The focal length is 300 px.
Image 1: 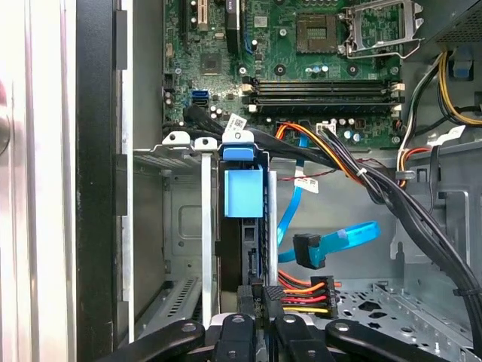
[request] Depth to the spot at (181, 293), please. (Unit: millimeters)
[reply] 262 millimetres
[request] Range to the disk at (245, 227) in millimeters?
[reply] 170 millimetres
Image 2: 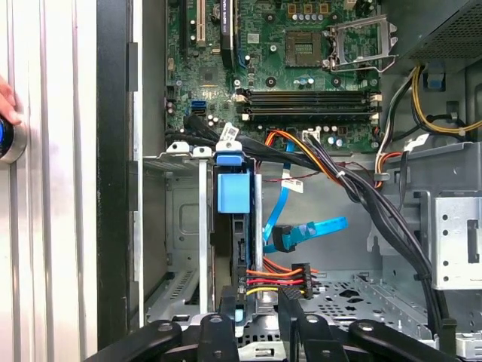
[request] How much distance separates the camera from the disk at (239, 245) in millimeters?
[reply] 205 millimetres
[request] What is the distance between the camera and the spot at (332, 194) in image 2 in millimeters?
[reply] 359 millimetres
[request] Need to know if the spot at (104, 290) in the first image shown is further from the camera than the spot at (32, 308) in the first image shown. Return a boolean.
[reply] false
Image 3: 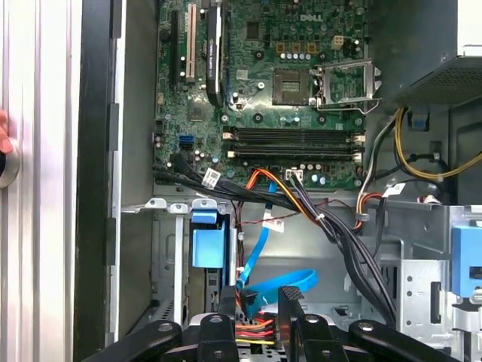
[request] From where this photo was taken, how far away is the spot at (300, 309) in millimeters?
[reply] 126 millimetres
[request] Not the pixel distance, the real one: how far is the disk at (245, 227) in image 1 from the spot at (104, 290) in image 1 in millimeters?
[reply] 79 millimetres
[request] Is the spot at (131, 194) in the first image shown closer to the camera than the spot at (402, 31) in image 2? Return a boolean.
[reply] true
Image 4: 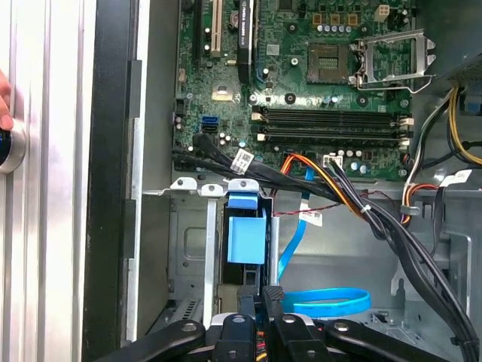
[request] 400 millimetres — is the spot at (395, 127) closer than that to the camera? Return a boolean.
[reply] true
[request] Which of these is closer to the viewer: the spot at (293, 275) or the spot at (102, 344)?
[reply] the spot at (102, 344)
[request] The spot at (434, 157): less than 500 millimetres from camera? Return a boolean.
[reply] true
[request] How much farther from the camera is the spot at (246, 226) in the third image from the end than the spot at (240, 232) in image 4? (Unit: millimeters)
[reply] 37 millimetres
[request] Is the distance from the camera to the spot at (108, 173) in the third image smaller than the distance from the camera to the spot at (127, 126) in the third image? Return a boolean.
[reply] true
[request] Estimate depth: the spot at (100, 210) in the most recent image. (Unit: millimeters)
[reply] 156 millimetres
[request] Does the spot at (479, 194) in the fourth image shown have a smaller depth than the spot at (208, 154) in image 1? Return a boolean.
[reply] false
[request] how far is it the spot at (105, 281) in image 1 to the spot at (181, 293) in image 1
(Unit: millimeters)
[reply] 124 millimetres
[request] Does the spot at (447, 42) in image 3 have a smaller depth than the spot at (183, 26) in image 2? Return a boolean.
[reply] true
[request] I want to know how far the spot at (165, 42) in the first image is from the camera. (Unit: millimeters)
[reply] 307 millimetres
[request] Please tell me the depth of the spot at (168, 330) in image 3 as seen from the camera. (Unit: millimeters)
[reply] 104 millimetres
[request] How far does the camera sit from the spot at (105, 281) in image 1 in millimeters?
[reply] 148 millimetres
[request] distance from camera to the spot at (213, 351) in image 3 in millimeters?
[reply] 90 millimetres
